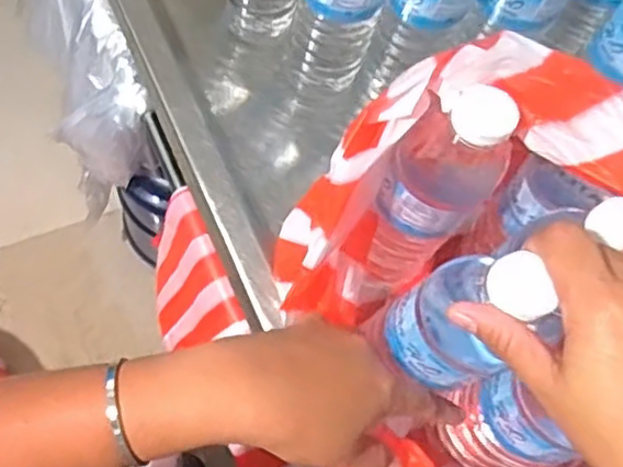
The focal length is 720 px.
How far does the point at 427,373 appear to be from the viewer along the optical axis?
0.421 m

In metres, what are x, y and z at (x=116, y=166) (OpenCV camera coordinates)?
(-0.281, -0.096, 1.002)

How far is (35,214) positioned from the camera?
1405 mm

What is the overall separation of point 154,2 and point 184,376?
41.4 centimetres

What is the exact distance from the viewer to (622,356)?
0.319 meters

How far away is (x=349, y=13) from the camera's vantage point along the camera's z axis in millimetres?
523

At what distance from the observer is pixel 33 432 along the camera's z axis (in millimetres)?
322

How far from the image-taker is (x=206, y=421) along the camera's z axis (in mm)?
340

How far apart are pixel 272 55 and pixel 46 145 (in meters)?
0.951

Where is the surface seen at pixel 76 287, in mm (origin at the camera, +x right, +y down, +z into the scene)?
(-482, 113, 1419)

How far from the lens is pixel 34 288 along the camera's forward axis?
1390mm

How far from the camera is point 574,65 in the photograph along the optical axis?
385 millimetres

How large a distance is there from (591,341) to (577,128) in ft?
0.404

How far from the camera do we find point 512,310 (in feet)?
1.188

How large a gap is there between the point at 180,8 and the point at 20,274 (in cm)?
92.5

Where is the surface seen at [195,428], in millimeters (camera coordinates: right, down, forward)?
(-56, 91, 339)

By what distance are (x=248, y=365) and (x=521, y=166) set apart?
0.718 feet
